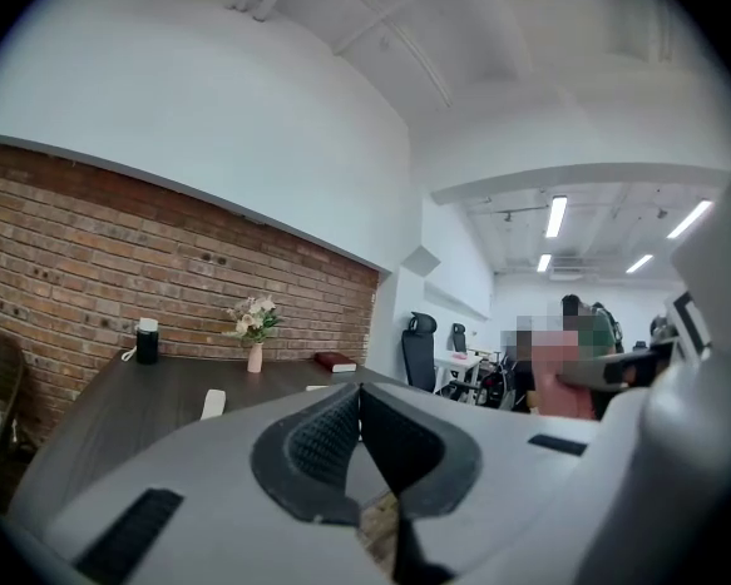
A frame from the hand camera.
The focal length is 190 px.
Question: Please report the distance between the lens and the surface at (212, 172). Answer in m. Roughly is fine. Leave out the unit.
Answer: 0.5

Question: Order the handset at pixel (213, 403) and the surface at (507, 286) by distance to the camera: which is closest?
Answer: handset at pixel (213, 403)

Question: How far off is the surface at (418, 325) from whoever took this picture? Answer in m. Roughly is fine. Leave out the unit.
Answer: 1.3

